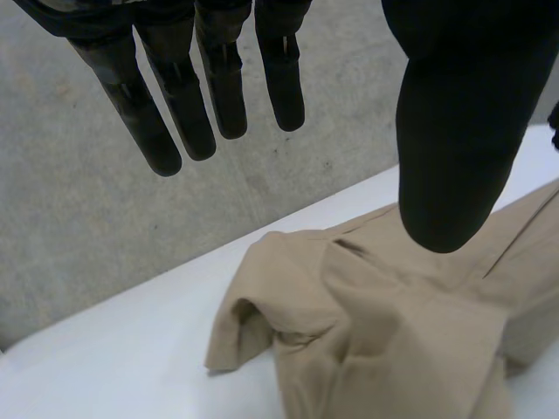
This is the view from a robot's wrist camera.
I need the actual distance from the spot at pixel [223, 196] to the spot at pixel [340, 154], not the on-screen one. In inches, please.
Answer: 12.0
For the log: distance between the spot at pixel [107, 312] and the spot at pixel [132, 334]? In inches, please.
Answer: 5.6
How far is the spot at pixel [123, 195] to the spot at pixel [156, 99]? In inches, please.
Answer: 8.1
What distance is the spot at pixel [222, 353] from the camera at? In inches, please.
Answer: 14.3
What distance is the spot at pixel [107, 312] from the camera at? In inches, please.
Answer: 26.1
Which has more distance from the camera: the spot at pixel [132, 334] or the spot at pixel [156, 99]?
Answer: spot at pixel [156, 99]
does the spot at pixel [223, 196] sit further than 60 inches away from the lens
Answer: No
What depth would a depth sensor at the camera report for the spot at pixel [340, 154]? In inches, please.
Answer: 33.3
